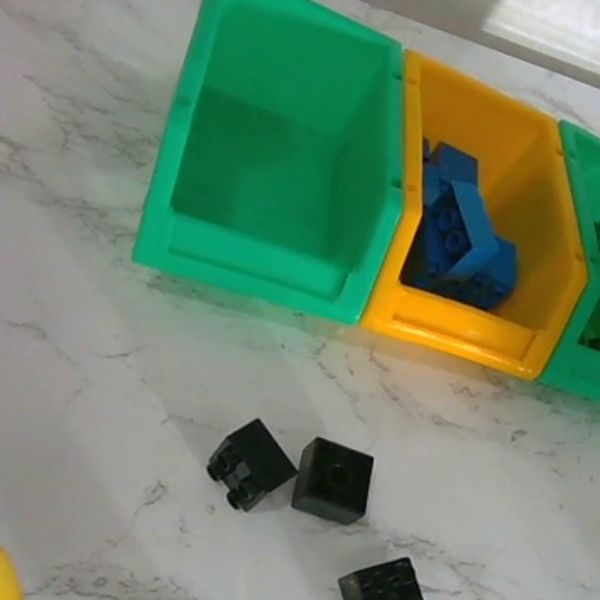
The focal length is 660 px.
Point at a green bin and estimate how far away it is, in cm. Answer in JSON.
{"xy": [272, 205], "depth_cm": 40.5}
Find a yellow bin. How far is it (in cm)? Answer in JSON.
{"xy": [453, 110], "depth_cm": 43.4}
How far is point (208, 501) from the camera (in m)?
0.308
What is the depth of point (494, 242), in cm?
37.9
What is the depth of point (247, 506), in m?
0.305
